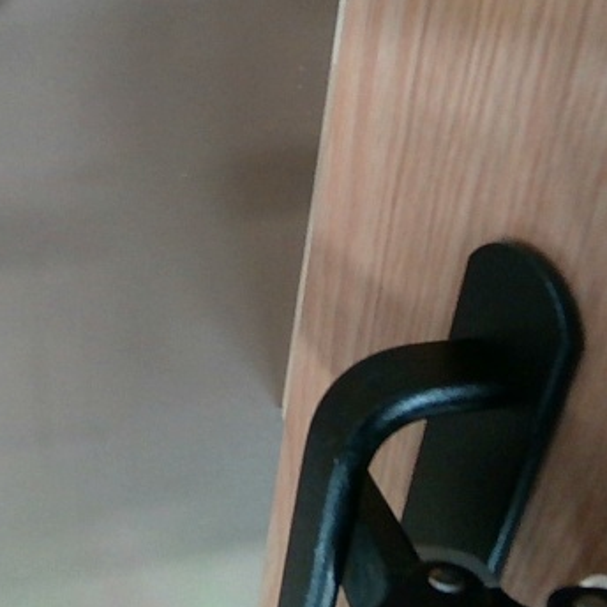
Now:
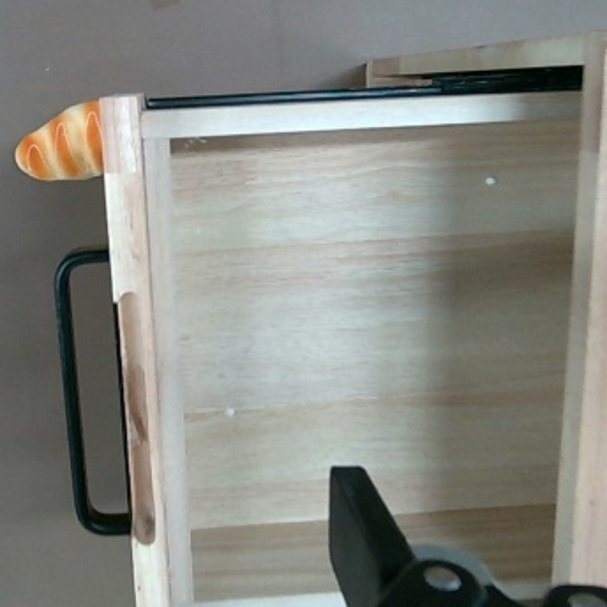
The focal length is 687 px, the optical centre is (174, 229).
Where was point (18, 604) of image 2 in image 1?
out of view
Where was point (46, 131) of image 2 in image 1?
out of view
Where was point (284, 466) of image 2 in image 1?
out of view
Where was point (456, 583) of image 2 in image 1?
on the gripper
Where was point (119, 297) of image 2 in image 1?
out of view
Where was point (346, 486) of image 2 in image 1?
on the gripper
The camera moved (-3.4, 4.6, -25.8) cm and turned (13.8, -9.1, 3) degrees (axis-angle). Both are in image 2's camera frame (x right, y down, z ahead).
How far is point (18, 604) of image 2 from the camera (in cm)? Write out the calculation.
Match in image 1: out of view, so can't triangulate
Estimated depth: about 69.1 cm
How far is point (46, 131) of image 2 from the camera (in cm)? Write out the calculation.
Match in image 1: out of view, so can't triangulate
Estimated depth: about 57.2 cm
